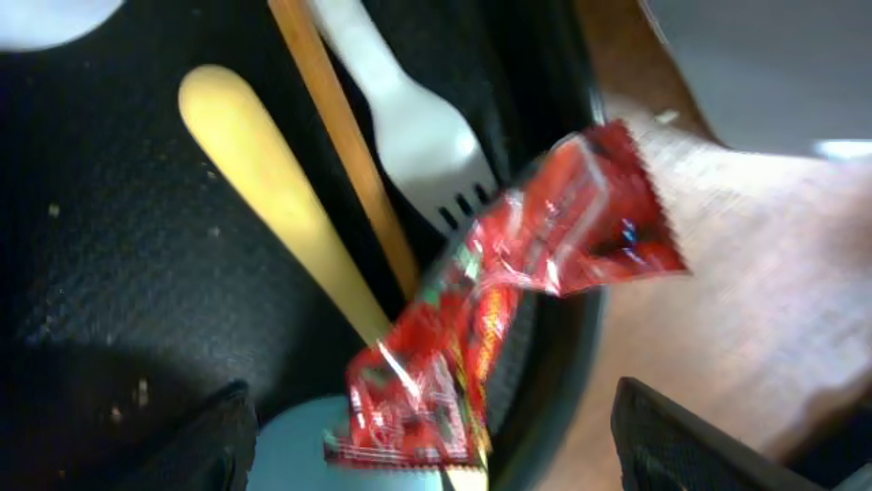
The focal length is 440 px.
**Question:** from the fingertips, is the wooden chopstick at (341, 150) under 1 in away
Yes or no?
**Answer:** no

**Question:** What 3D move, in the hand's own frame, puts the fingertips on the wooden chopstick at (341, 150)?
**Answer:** left 1.0 in; up 1.7 in; forward 2.0 in

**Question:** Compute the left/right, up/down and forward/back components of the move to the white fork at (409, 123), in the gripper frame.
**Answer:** left 0.3 in; up 1.9 in; forward 2.1 in

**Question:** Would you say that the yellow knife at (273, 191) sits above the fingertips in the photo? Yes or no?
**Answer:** yes

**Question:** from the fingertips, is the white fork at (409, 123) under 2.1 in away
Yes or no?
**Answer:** no

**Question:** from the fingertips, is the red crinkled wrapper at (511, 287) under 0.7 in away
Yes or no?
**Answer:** no

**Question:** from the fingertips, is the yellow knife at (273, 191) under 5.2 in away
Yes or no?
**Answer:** yes

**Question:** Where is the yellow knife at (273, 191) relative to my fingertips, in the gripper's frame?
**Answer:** left 1.8 in; up 1.2 in; forward 1.9 in

